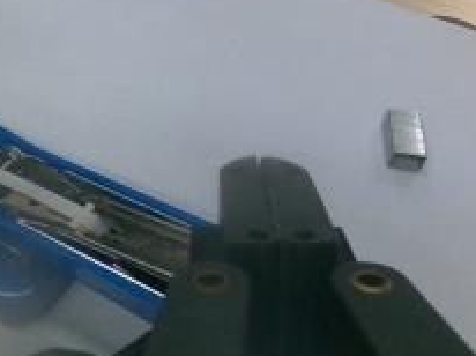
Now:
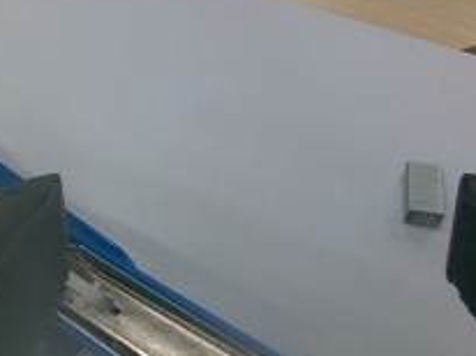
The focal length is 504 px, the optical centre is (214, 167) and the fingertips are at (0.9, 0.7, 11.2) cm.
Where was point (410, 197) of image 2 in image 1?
[393, 141]
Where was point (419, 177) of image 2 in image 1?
[400, 122]
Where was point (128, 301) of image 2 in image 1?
[127, 221]
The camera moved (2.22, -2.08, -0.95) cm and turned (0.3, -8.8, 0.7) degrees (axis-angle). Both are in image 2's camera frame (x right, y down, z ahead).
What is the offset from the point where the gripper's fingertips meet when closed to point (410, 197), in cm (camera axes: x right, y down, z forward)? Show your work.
Match in image 1: (393, 141)
Lens distortion: small
With the camera's turn undone = (393, 141) rotated by (-0.3, 8.8, -0.7) degrees = (486, 139)
Parallax in x = 486 − 410 = 76 px
Pixels from centre = 486 − 214 = 272 px
Depth = (focal length × move right − pixels from centre × move ahead) ÷ parallax = (504 × 2.22 − 272 × (-0.95)) ÷ 76 = (1118.88 − (-258.4)) ÷ 76 = 1377.28 ÷ 76 = 18.1 cm
Right of the camera = (x − centre x) × depth ÷ focal length = (410 − 214) × 18.1 ÷ 504 = 7.0 cm
Down from the camera = (y − centre y) × depth ÷ focal length = (197 − 167) × 18.1 ÷ 504 = 1.1 cm
From the fingertips = (right, down, depth) − fingertips = (7.0, 1.1, 18.1) − (0.9, 0.7, 11.2) = (6.1, 0.4, 6.9) cm
Is that point where the fingertips would close? no
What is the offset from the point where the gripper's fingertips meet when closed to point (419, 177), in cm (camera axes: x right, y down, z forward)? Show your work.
Match in image 1: (400, 122)
Lens distortion: small
With the camera's turn undone = (400, 122) rotated by (-0.3, 8.8, -0.7) degrees = (493, 119)
Parallax in x = 493 − 419 = 74 px
Pixels from centre = 493 − 214 = 279 px
Depth = (focal length × move right − pixels from centre × move ahead) ÷ parallax = (504 × 2.22 − 279 × (-0.95)) ÷ 74 = (1118.88 − (-265.05)) ÷ 74 = 1383.93 ÷ 74 = 18.7 cm
Right of the camera = (x − centre x) × depth ÷ focal length = (419 − 214) × 18.7 ÷ 504 = 7.6 cm
Down from the camera = (y − centre y) × depth ÷ focal length = (177 − 167) × 18.7 ÷ 504 = 0.4 cm
From the fingertips = (right, down, depth) − fingertips = (7.6, 0.4, 18.7) − (0.9, 0.7, 11.2) = (6.7, -0.3, 7.5) cm
Is that point where the fingertips would close? no
